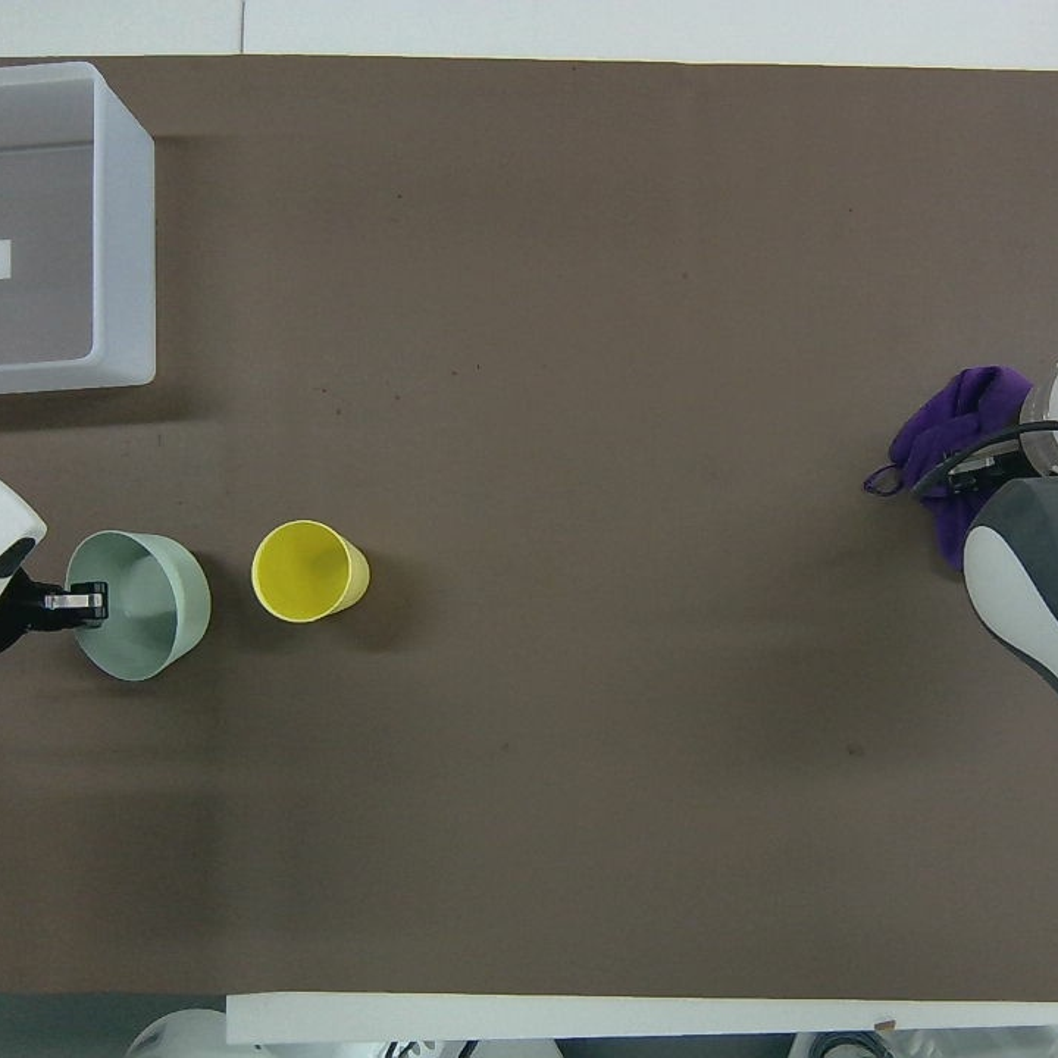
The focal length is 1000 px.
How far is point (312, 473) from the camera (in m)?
0.852
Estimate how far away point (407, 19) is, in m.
0.888
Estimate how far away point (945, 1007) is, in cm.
81.7
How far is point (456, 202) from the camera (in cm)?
87.8
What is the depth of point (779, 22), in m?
0.889
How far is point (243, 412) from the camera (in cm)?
85.0
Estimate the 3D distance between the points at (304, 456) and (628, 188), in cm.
36.3
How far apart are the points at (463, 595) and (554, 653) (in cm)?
9.1
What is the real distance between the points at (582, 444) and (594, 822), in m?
0.317
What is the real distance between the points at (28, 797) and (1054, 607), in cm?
80.3
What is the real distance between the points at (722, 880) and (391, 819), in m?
0.280
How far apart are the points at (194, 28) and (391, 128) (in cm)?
19.9
